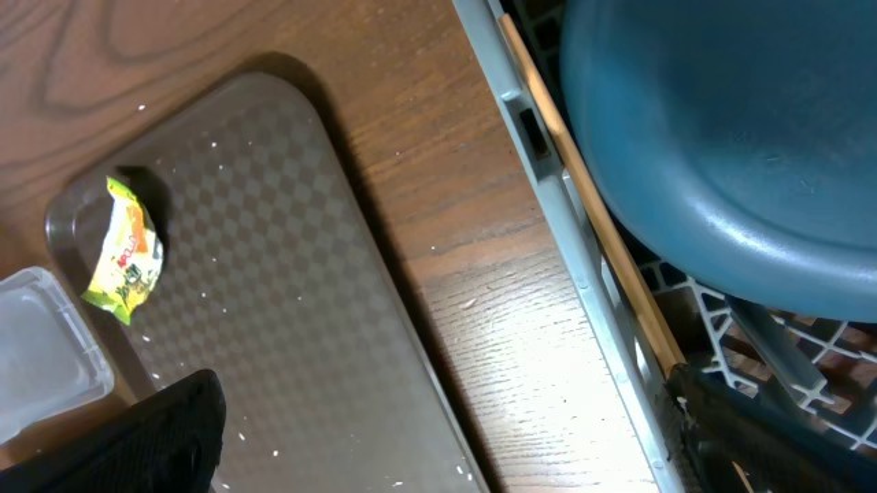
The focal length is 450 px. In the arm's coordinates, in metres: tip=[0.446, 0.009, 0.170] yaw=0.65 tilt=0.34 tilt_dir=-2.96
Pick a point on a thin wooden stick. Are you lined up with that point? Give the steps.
Thin wooden stick: at (650, 315)
Spot straight below the gripper: (529, 224)
Gap right in the image ≈ 0.060 m
Gap up in the image ≈ -0.022 m
Image right, in the arm's axes = (cos(yaw), sin(yaw)) = (cos(0.65), sin(0.65)) = (0.796, 0.605)
Image up, in the arm's axes = (-sin(yaw), cos(yaw)) = (-0.605, 0.796)
Move = gap right * image right + gap up * image up = 0.060 * (0.796, 0.605) + (-0.022) * (-0.605, 0.796) = (0.061, 0.019) m
Target = tip + move = (0.446, 0.009) + (0.061, 0.019) = (0.507, 0.028) m
Length of the move = sqrt(0.061^2 + 0.019^2) = 0.064 m
Lined up (within 0.02 m)? 0.064 >= 0.02, so no
